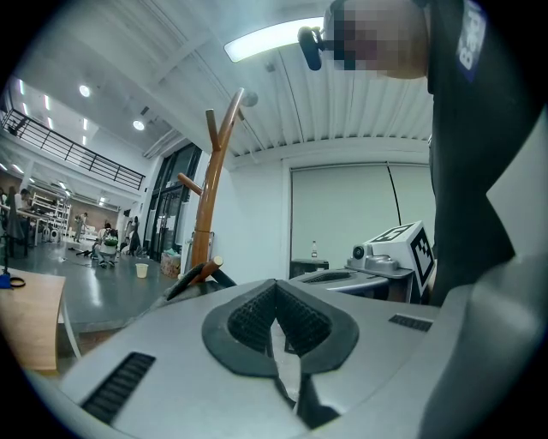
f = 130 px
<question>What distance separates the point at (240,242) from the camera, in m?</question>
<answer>~2.09 m</answer>
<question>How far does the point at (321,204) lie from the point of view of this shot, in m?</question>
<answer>~2.01 m</answer>
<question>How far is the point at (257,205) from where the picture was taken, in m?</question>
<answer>~2.16 m</answer>
